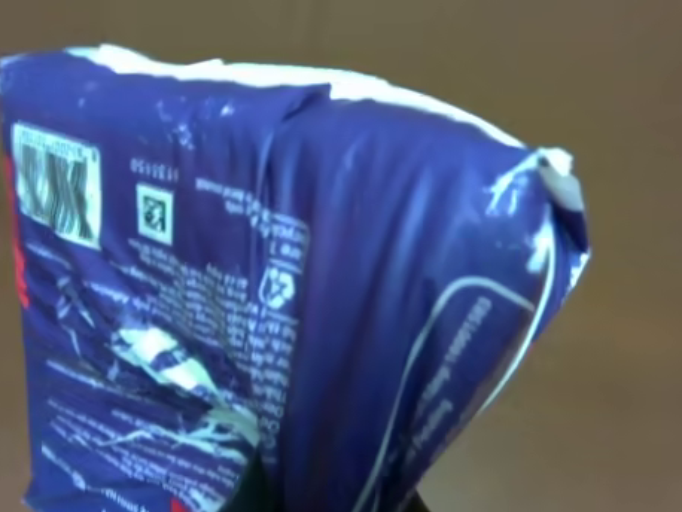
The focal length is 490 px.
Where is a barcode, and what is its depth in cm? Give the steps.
Location: (57, 162)
Endpoints: (57, 134), (57, 234)
Size in pixels = 234 - 134 = 100 px
Actual size ≈ 2.1 cm
Distance = focal length · actual size / size in pixels = 490 · 2.1 / 100 = 10.3 cm
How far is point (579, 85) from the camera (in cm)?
34.3
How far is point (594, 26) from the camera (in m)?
0.310
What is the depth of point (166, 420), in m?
0.108
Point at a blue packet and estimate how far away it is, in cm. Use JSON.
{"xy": [236, 340], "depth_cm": 8.7}
